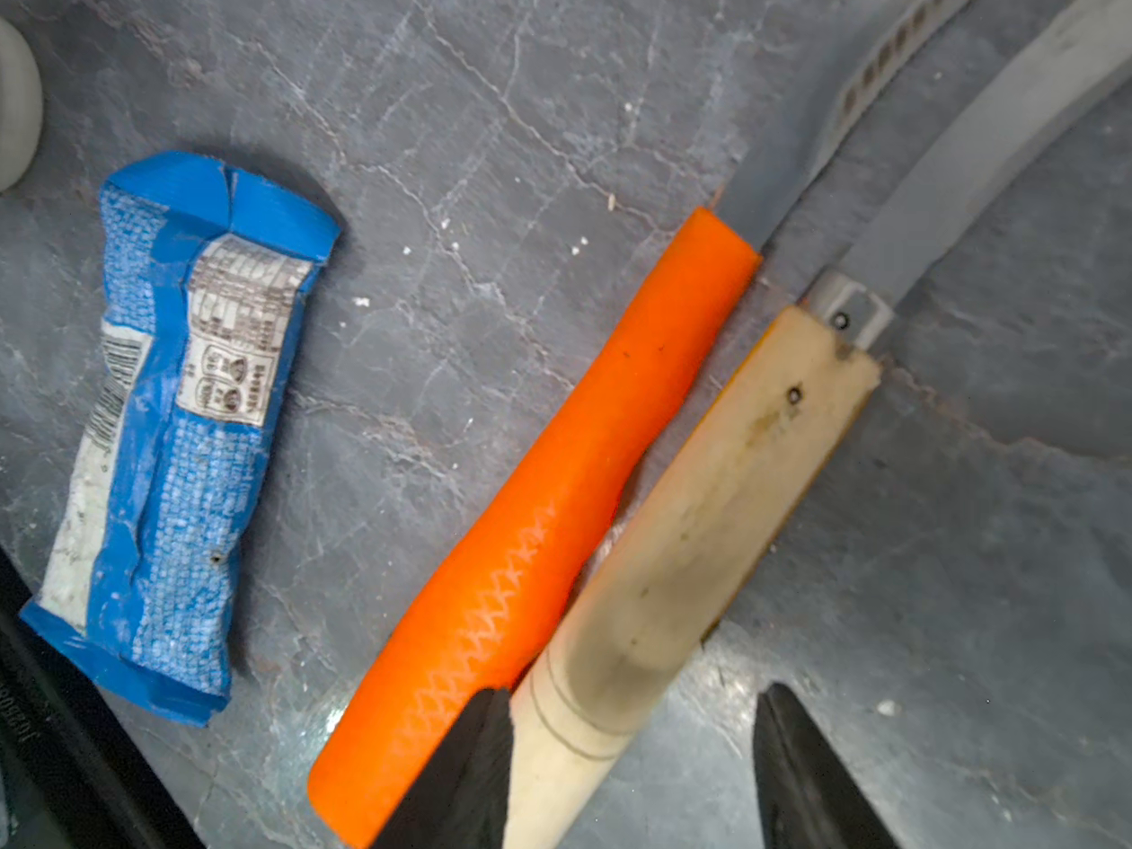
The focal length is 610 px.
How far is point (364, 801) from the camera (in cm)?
12.6
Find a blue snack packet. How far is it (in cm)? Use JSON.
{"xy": [181, 433], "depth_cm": 14.1}
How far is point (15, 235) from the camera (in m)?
0.178
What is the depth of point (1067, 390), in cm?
10.4
